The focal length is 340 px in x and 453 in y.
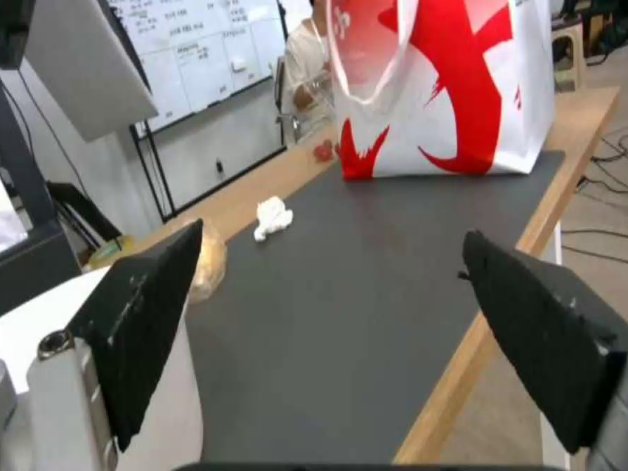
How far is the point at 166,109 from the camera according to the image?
2.67 meters

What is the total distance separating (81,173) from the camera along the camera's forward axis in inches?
98.31

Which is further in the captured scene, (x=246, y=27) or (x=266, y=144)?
(x=266, y=144)

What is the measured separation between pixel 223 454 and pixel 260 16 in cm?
340.1

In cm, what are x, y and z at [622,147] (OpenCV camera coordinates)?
(189.5, -40.6, 214.1)

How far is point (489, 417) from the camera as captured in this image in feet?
3.36

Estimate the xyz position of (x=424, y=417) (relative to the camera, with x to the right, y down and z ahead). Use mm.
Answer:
(73, 90, 225)

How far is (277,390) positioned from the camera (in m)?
0.28

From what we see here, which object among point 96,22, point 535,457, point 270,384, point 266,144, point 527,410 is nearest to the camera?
point 270,384

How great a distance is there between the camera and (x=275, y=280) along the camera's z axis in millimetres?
415

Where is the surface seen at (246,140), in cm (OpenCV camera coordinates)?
(-66.7, -70.7, 337.8)

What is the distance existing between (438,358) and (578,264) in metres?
1.57

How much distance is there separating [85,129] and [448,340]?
2.02 m

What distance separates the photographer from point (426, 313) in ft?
0.98

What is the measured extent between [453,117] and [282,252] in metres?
0.26

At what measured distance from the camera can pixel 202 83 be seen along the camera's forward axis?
285.0cm

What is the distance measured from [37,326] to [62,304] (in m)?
0.02

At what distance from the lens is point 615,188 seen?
1.81 meters

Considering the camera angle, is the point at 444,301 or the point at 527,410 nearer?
the point at 444,301

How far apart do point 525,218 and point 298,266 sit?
25.6 centimetres

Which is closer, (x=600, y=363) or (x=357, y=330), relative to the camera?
(x=600, y=363)

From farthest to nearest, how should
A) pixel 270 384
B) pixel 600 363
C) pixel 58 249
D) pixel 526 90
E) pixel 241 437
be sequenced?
pixel 58 249
pixel 526 90
pixel 270 384
pixel 241 437
pixel 600 363

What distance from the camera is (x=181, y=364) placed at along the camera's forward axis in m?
0.22
